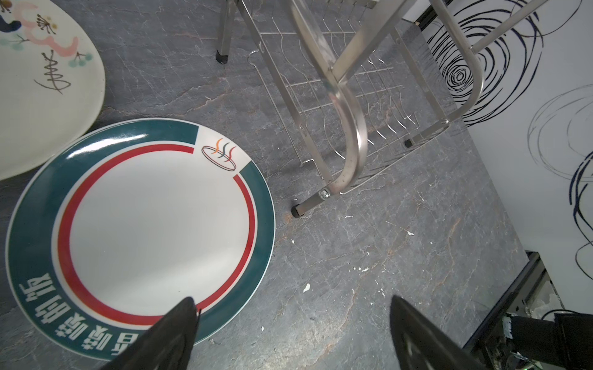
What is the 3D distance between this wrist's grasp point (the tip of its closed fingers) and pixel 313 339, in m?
0.183

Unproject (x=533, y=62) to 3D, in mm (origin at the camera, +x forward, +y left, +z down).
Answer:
(517, -595, -293)

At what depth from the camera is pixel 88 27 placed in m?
0.229

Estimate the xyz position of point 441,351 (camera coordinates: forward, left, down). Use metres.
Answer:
(0.063, -0.045, 0.046)

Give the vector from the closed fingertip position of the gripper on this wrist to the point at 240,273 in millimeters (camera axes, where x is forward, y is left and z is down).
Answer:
(119, 55, 32)

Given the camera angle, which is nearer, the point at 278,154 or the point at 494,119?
the point at 278,154

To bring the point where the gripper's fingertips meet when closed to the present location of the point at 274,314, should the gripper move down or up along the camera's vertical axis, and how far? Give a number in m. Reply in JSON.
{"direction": "down", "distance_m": 0.079}

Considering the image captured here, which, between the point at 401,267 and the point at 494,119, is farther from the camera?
the point at 494,119

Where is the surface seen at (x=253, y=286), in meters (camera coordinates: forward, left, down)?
(0.205, 0.041, 0.091)

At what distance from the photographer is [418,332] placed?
73 mm

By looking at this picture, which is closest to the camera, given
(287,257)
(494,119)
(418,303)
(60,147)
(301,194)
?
(60,147)

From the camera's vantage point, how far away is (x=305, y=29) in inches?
6.06

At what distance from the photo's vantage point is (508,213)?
0.596 meters

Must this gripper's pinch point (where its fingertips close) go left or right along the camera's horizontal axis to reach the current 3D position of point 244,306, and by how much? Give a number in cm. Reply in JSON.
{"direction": "left", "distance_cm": 5.2}

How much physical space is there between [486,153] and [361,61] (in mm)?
713

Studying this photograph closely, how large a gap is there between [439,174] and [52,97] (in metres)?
0.609

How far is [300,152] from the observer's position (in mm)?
310

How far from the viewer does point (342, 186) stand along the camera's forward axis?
0.599 feet

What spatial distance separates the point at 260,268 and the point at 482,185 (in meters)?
0.624

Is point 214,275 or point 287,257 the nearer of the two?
point 214,275

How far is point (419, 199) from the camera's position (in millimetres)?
403

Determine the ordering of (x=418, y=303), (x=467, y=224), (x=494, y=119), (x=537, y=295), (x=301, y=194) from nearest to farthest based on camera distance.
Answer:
(x=301, y=194) < (x=418, y=303) < (x=467, y=224) < (x=537, y=295) < (x=494, y=119)

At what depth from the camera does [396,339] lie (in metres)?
0.089

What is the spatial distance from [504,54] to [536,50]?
2.32 inches

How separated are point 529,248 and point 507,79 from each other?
1.432 ft

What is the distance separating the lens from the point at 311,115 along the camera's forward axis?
340 mm

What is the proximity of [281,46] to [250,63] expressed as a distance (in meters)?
0.079
